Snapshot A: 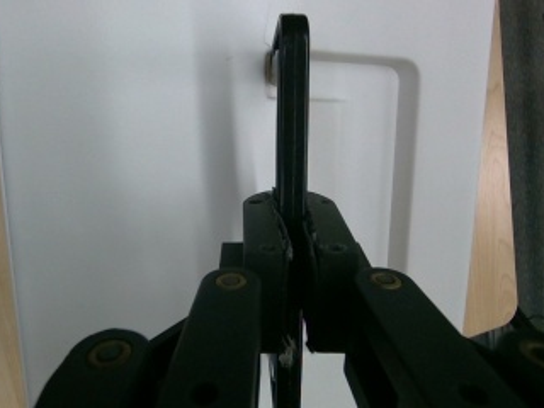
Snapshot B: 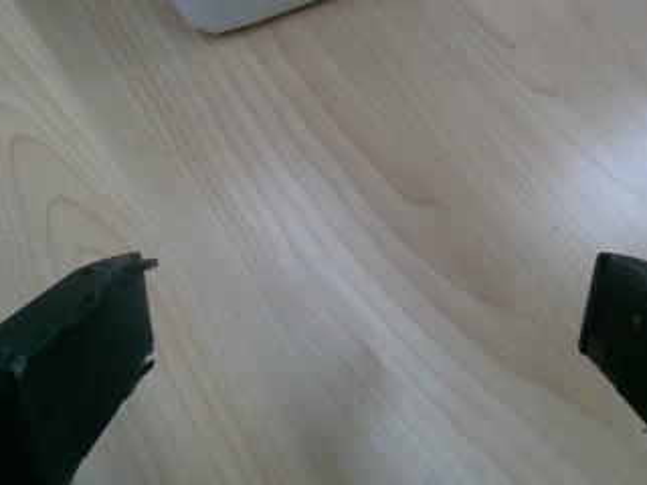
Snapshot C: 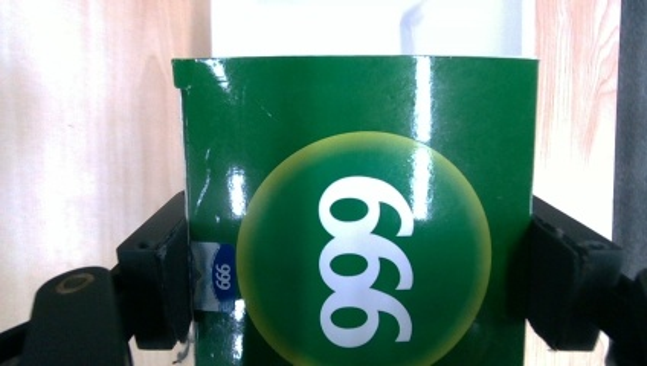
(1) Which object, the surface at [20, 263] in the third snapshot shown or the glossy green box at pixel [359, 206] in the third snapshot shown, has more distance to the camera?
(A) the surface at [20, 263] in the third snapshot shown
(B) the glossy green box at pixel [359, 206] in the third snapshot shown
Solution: A
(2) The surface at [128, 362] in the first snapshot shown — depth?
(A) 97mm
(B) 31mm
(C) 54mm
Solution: C
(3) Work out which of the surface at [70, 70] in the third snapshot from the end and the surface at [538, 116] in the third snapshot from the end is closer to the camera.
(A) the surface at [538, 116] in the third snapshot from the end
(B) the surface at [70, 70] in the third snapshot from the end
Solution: B
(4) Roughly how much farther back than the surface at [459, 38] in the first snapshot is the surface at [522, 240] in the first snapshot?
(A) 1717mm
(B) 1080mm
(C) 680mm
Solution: B
